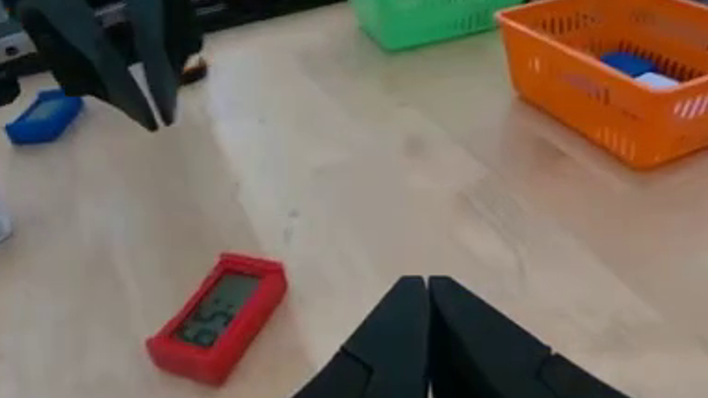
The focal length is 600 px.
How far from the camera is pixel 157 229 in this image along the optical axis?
0.34 metres

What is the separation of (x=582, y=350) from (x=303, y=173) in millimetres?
197

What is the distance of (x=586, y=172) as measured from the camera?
34.1 centimetres

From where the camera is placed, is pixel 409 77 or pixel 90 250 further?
pixel 409 77

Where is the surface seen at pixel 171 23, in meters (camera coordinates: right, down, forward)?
(-0.089, -0.086, 0.296)

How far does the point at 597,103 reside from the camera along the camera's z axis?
1.108ft

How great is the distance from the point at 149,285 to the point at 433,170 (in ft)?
0.56

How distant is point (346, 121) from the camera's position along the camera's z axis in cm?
42.3

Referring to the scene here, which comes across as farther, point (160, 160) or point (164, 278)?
point (160, 160)

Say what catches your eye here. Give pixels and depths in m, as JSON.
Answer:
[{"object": "display", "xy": [216, 315], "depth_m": 0.268}]

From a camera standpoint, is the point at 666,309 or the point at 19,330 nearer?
the point at 666,309

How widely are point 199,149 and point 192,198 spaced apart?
2.39 inches

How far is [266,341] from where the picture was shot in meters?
0.27

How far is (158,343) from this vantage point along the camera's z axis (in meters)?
0.25

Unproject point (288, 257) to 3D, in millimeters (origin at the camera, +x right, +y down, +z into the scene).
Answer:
(-33, 30, 311)

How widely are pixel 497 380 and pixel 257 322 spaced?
8.33 inches

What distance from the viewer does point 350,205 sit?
1.124ft

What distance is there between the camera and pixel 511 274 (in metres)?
0.28
